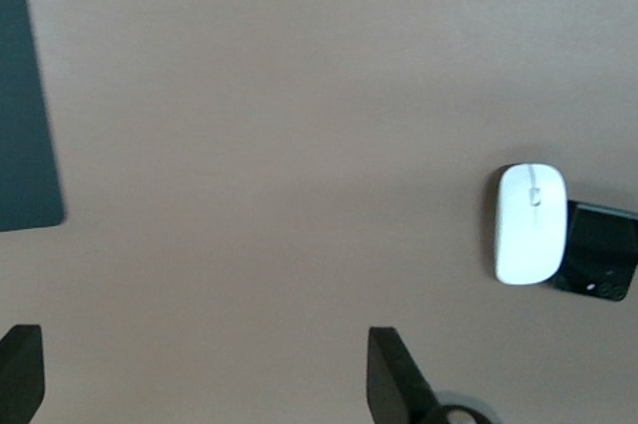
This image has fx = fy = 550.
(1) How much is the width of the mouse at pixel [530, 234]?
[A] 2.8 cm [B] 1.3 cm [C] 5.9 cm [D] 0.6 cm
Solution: [C]
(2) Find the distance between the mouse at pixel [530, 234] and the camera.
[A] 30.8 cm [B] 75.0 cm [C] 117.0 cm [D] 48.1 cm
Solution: [D]
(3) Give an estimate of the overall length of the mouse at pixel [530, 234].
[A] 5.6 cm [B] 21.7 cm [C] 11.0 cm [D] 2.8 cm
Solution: [C]
